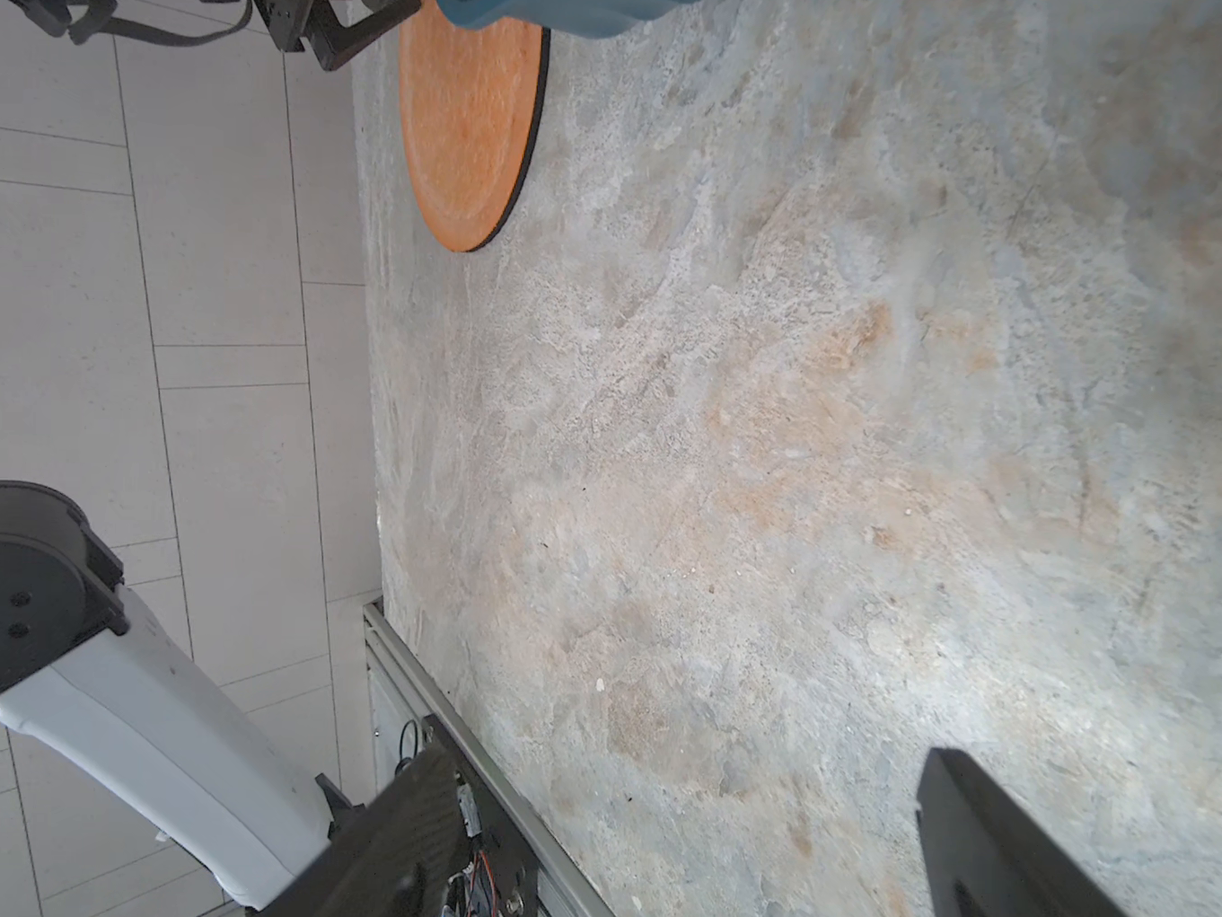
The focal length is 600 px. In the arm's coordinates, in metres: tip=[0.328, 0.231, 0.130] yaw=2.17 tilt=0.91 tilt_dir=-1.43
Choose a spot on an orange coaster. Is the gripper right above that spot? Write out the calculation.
Orange coaster: pixel (470, 74)
Going straight down, the gripper lands at: (1000, 591)
Gap right in the picture ≈ -0.317 m
Gap up in the picture ≈ 0.222 m
Picture right, in the arm's axes = (cos(yaw), sin(yaw)) = (cos(2.17), sin(2.17)) = (-0.564, 0.826)
Picture up, in the arm's axes = (-sin(yaw), cos(yaw)) = (-0.826, -0.564)
Move = gap right * picture right + gap up * picture up = -0.317 * (-0.564, 0.826) + 0.222 * (-0.826, -0.564) = (-0.005, -0.387) m
New position = tip + move = (0.328, 0.231) + (-0.005, -0.387) = (0.323, -0.156) m
Length of the move = sqrt((-0.005)^2 + (-0.387)^2) = 0.387 m
Lined up (within 0.02 m)? 0.387 >= 0.02, so no
